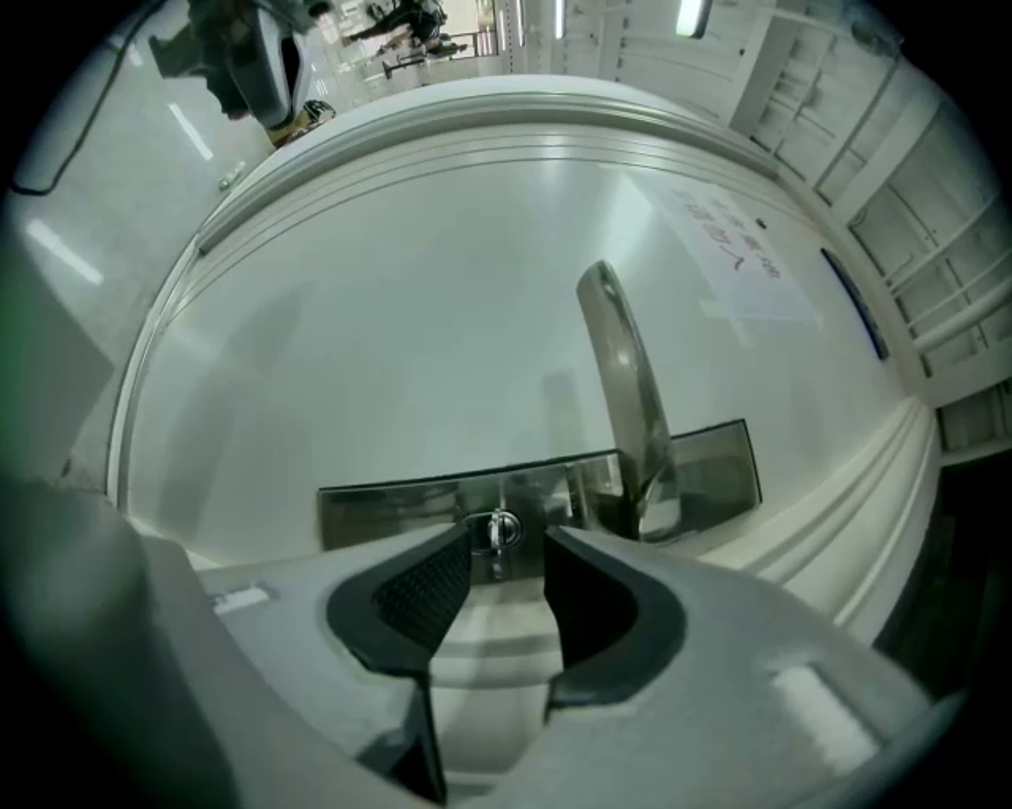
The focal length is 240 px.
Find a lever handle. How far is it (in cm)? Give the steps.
Pixel: (620, 378)
Edges: (605, 402), (658, 390)
Span in the image = √((658 - 605)² + (402 - 390)²) = 54 px
Actual span ≈ 2.3 cm
Distance from the camera = focal length × actual span / span in the image = 240 × 2.3 / 54 = 10.2 cm
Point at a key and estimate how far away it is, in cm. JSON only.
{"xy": [498, 530], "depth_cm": 12.5}
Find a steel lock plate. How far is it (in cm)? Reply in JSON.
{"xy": [381, 509], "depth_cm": 13.5}
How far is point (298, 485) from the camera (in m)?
0.145
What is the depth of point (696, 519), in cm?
12.3
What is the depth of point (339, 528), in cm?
13.2
